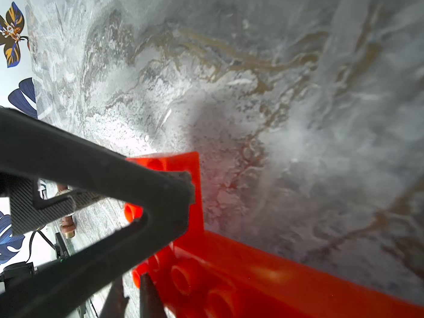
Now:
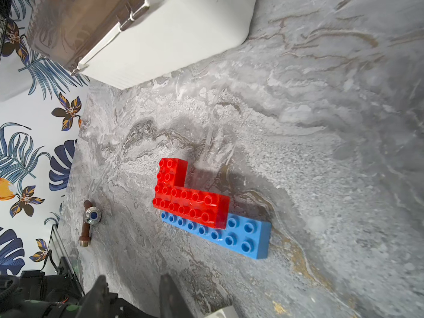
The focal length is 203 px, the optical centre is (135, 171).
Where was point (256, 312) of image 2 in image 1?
out of view
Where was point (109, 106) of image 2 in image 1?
[49, 5]
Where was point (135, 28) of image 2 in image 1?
out of view
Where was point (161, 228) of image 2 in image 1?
hidden
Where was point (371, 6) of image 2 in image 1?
out of view
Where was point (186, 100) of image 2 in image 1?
out of view
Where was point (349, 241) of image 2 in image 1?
out of view
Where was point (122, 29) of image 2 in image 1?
out of view
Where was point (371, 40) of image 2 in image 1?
out of view
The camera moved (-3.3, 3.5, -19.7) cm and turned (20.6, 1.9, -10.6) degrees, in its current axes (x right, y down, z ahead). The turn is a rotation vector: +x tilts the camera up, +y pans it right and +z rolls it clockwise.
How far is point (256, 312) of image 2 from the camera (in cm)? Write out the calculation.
In image 1: out of view, so can't triangulate
Estimated depth ~ 18.7 cm
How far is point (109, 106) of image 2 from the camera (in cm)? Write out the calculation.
In image 1: (49, 5)
Lens distortion: small, but non-square pixels can throw off triangulation
Estimated depth ~ 55.9 cm
